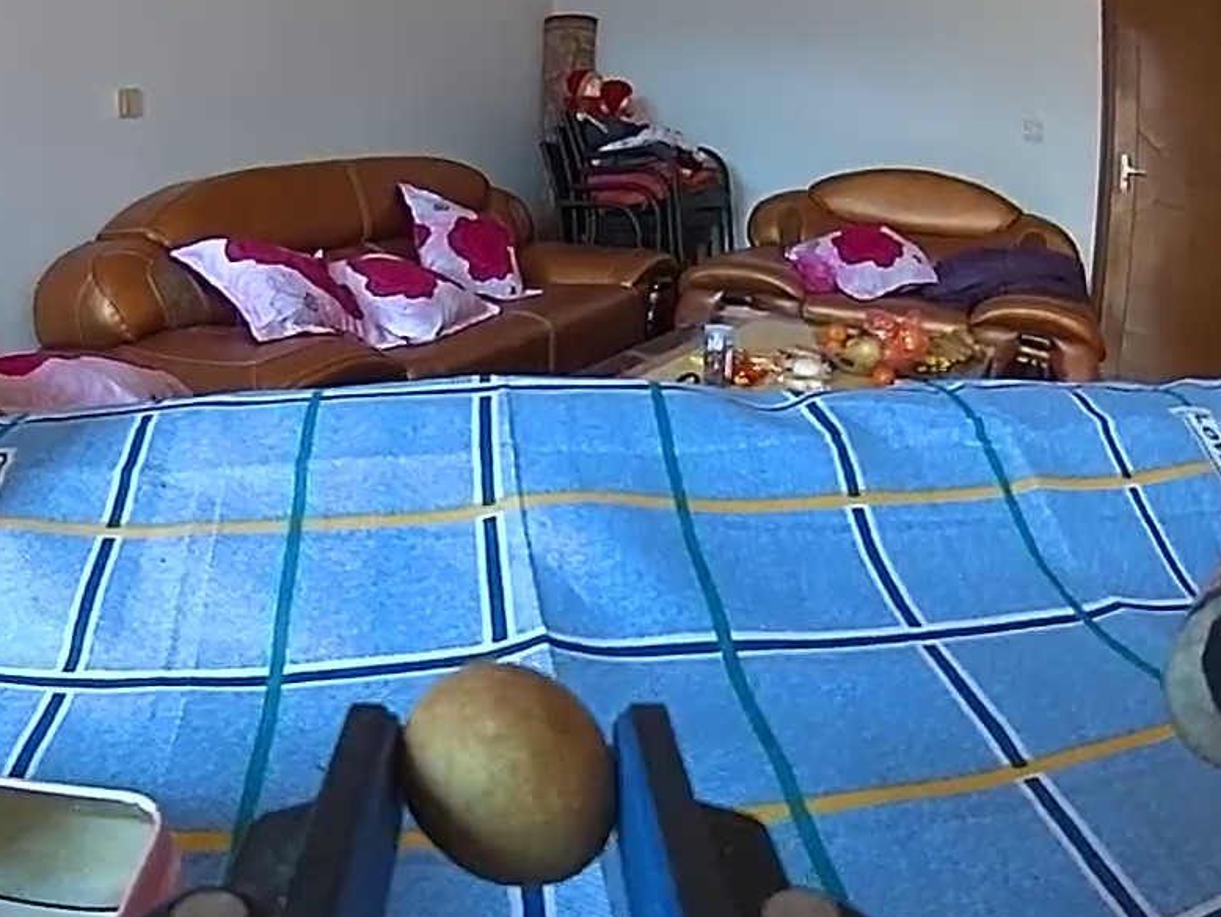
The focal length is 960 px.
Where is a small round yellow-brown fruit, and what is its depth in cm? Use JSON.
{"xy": [510, 760], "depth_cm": 10.8}
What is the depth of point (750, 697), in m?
0.299
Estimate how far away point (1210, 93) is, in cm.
302.4
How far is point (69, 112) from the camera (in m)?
2.327
